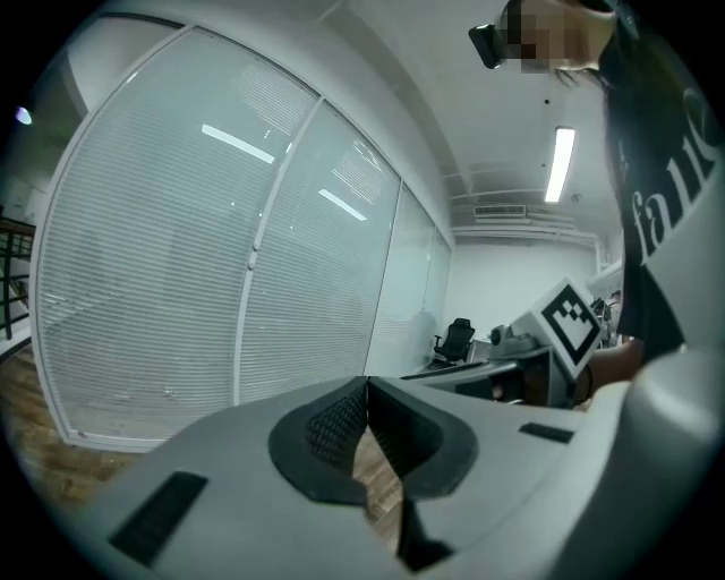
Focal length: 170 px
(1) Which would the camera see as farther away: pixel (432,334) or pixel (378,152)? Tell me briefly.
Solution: Pixel (432,334), by depth.
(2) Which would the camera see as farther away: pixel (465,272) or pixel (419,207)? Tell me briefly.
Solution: Pixel (465,272), by depth.
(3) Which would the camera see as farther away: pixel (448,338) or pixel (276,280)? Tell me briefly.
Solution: Pixel (448,338), by depth.
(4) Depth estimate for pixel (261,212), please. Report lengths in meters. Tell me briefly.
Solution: 0.76 meters or so.
